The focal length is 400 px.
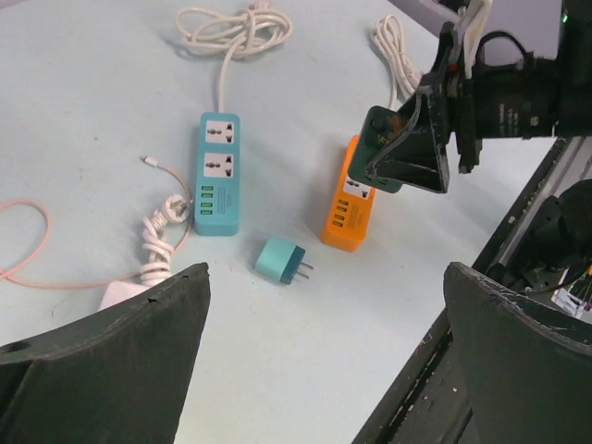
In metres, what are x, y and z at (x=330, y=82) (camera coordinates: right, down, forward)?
(0.055, -0.218, 0.619)

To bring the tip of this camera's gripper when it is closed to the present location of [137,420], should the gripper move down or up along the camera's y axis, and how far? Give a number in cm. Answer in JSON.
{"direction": "down", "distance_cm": 2.8}

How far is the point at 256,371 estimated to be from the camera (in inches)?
16.31

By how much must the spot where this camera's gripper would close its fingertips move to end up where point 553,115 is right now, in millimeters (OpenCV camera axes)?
(175, -97, 122)

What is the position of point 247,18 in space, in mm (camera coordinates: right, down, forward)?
(-70, -298, 588)

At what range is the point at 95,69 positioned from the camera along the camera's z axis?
1.817 feet

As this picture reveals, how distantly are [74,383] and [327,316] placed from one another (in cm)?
39.4

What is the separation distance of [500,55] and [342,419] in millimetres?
662

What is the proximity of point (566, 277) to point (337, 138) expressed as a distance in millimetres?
378

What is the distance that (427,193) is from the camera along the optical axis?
555 millimetres

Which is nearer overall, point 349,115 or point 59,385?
point 59,385

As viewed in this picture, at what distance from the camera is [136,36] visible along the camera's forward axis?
23.33 inches

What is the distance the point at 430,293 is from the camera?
0.49m

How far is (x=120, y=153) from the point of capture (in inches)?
19.82

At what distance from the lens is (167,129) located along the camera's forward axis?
0.53 meters

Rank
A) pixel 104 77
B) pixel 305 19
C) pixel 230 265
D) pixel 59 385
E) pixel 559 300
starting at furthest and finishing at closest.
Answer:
1. pixel 305 19
2. pixel 104 77
3. pixel 559 300
4. pixel 230 265
5. pixel 59 385

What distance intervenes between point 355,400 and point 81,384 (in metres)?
0.39

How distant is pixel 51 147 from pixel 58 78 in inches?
4.31

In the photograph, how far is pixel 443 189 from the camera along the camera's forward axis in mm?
331

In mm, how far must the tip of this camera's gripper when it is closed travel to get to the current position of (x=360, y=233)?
330

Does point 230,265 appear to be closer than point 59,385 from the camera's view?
No

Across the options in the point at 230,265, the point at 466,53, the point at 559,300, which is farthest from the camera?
the point at 559,300

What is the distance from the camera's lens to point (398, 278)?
488mm

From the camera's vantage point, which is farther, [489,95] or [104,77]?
[104,77]

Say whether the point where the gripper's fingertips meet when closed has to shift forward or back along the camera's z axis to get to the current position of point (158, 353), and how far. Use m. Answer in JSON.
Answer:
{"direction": "back", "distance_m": 0.041}

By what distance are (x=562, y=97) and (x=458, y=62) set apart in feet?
0.25

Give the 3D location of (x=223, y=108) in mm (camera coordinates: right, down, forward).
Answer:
(-99, -157, 561)
